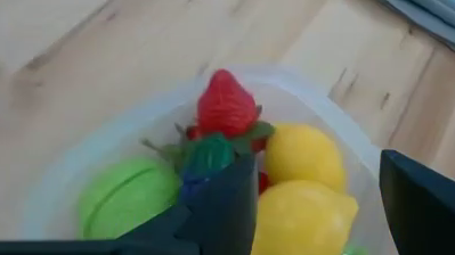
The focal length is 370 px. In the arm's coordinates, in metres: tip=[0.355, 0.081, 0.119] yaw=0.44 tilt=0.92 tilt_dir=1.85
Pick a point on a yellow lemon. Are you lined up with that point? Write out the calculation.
Yellow lemon: pixel (306, 213)
Spot straight below the gripper: (280, 217)
Gap right in the image ≈ 0.012 m
Gap up in the image ≈ 0.001 m
Image right, in the arm's axes = (cos(yaw), sin(yaw)) = (cos(0.44), sin(0.44)) = (0.905, 0.426)
Image up, in the arm's axes = (-sin(yaw), cos(yaw)) = (-0.426, 0.905)
Move = gap right * image right + gap up * image up = 0.012 * (0.905, 0.426) + 0.001 * (-0.426, 0.905) = (0.010, 0.006) m
Goal = tip + move = (0.355, 0.081) + (0.010, 0.006) = (0.365, 0.087) m
Length of the move = sqrt(0.010^2 + 0.006^2) = 0.012 m
Lined up (within 0.02 m)? 0.012 < 0.02, so yes
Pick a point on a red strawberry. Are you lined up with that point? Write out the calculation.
Red strawberry: pixel (227, 106)
Spot straight below the gripper: (280, 217)
Gap right in the image ≈ -0.025 m
Gap up in the image ≈ 0.056 m
Image right, in the arm's axes = (cos(yaw), sin(yaw)) = (cos(0.44), sin(0.44)) = (0.905, 0.426)
Image up, in the arm's axes = (-sin(yaw), cos(yaw)) = (-0.426, 0.905)
Move = gap right * image right + gap up * image up = -0.025 * (0.905, 0.426) + 0.056 * (-0.426, 0.905) = (-0.046, 0.040) m
Goal = tip + move = (0.355, 0.081) + (-0.046, 0.040) = (0.309, 0.121) m
Length of the move = sqrt((-0.046)^2 + 0.040^2) = 0.061 m
Lined up (within 0.02 m)? 0.061 >= 0.02, so no
